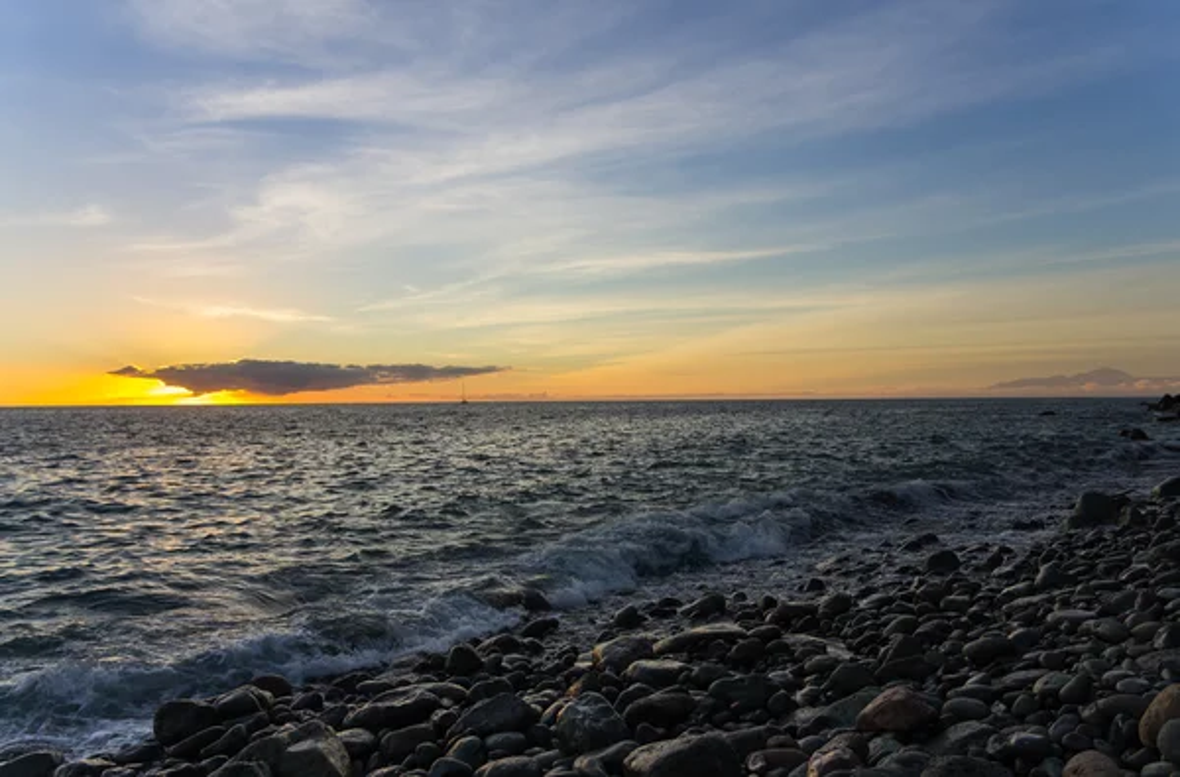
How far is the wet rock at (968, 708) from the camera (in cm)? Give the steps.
Edge pixels: (941, 709), (989, 709)
Physical size ≈ 37.6 cm
Size in pixels = 989 - 941 = 48 px
Focal length ≈ 780 px
Depth = focal length * physical size / size in pixels = 780 * 37.6 / 48 = 611.0 cm
